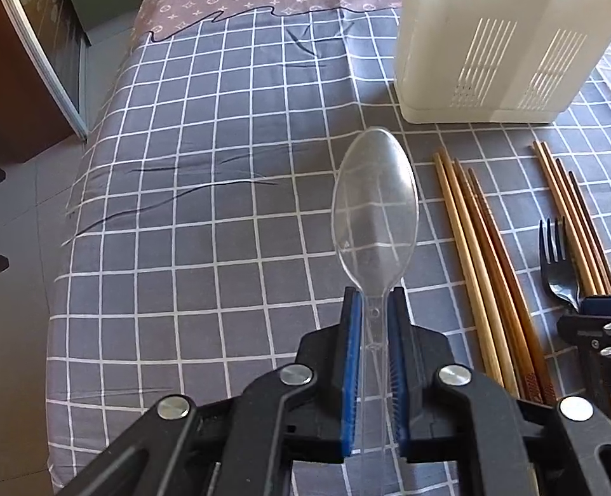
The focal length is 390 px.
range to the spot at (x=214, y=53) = 11.7 inches
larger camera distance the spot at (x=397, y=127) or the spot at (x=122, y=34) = the spot at (x=122, y=34)
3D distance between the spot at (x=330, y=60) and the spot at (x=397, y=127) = 3.3 inches
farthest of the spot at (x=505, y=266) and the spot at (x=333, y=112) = the spot at (x=333, y=112)
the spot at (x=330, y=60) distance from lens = 11.1 inches
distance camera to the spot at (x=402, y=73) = 9.0 inches
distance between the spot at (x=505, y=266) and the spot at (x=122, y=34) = 71.4 inches
